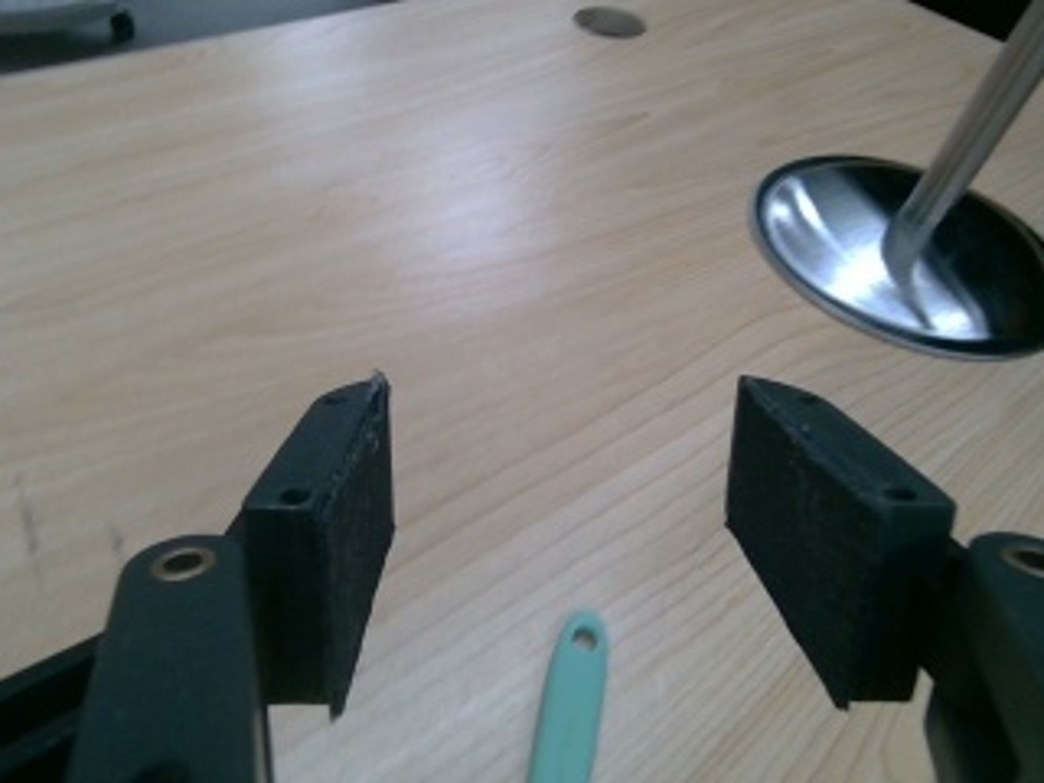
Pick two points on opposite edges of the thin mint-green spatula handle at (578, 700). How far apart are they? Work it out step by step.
Real span: about 1.5 cm
Edges: (542, 694), (600, 704)
Span in the image = sqrt((600 - 542)^2 + (704 - 694)^2) = 59 px
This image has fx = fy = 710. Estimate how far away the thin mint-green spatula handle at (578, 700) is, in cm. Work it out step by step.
Depth = focal length * real span / span in the image = 710 * 1.5 / 59 = 18.1 cm
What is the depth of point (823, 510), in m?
0.078
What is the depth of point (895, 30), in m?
0.501
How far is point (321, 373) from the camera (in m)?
0.256
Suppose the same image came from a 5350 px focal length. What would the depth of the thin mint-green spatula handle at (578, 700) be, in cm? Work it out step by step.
Depth = focal length * real span / span in the image = 5350 * 1.5 / 59 = 136.0 cm
